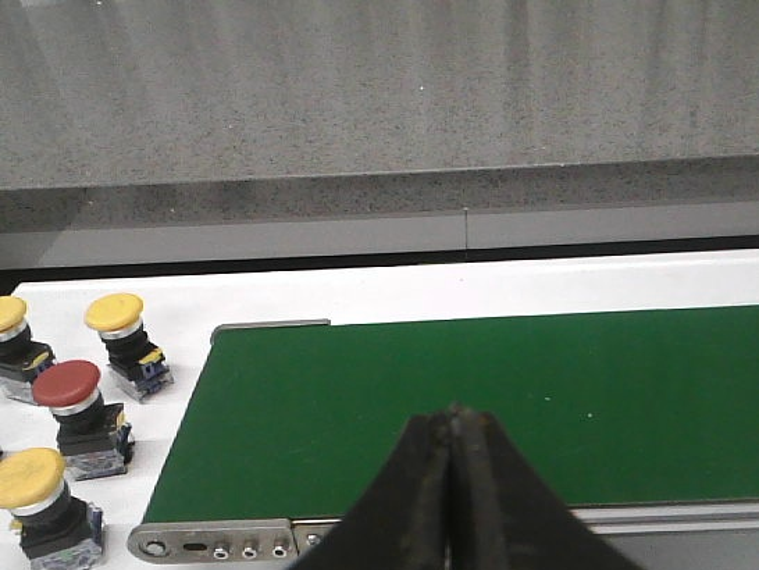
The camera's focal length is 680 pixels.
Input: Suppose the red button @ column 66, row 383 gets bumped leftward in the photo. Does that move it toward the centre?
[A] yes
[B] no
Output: B
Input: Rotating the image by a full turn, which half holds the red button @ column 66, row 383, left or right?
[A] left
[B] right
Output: A
